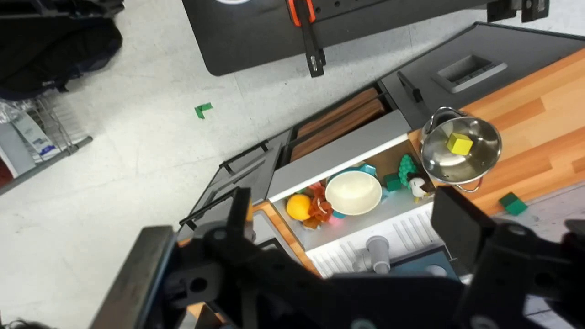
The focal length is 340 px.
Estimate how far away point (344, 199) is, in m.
0.795
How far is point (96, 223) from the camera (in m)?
1.627
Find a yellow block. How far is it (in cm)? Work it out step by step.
Location: (460, 144)
Opposite edges: (448, 140), (470, 148)
Size in pixels = √((470 − 448)² + (148 − 140)²) = 23 px
Physical size ≈ 4.3 cm
Distance from the camera = focal length × physical size / size in pixels = 340 × 4.3 / 23 = 63.6 cm
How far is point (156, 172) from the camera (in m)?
1.457
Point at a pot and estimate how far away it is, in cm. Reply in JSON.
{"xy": [455, 169], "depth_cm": 65.6}
